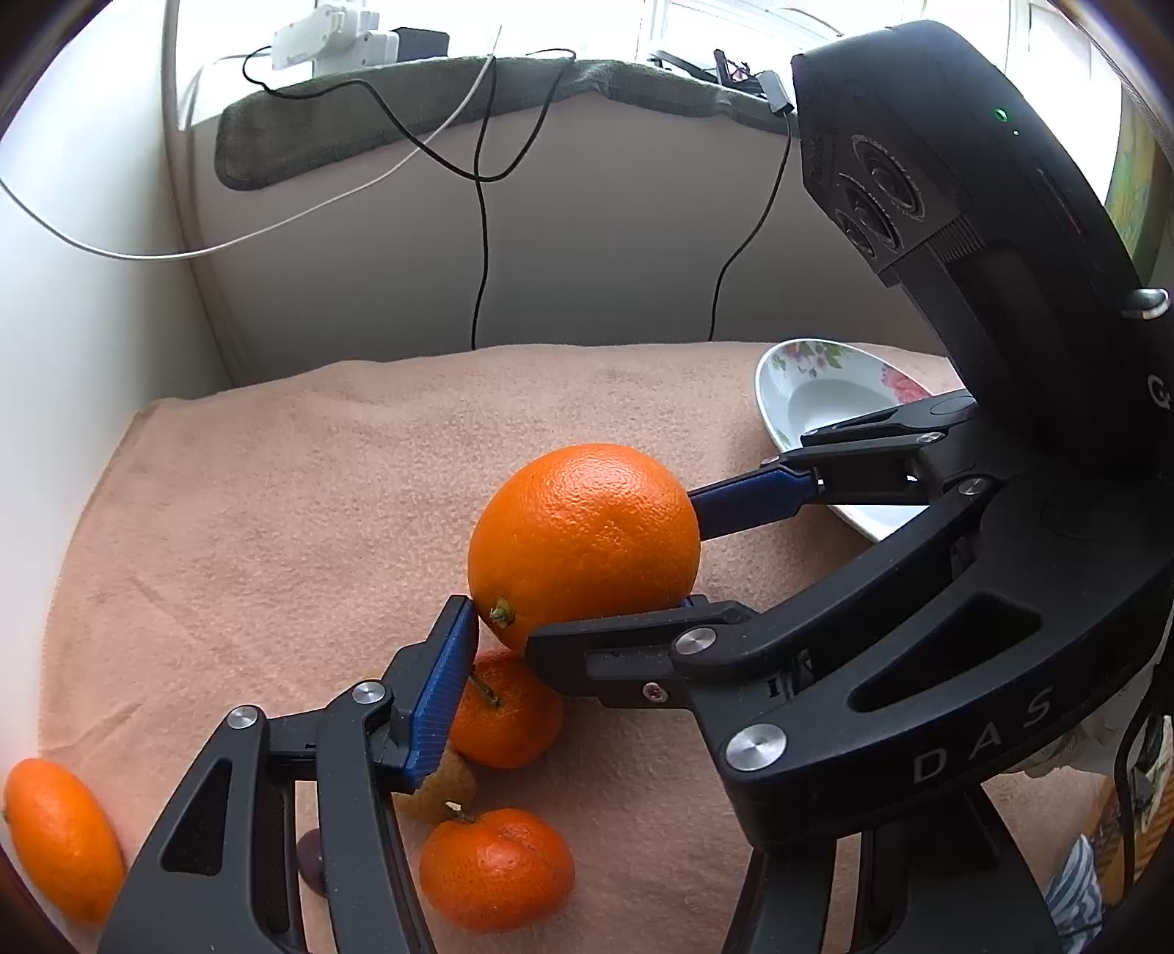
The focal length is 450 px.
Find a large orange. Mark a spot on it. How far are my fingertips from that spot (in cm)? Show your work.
Where the fingertips would meet: pixel (577, 605), depth ≈ 13.1 cm
Large orange: pixel (593, 531), depth ≈ 10.5 cm
Forward = object depth − fingertip depth = 10.5 − 13.1 = -2.6 cm
Right of the fingertips ≈ 0.4 cm
Down from the fingertips ≈ -2.5 cm
Straight-line distance = √(forward² + right² + down²) = √((-2.6)² + 0.4² + (-2.5)²) = 3.6 cm
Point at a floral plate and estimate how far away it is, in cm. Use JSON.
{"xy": [808, 382], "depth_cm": 24.5}
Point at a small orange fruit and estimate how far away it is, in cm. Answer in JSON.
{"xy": [499, 869], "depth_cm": 7.6}
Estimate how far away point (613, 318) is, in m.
0.41
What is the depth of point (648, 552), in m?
0.11
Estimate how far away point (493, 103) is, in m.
0.24
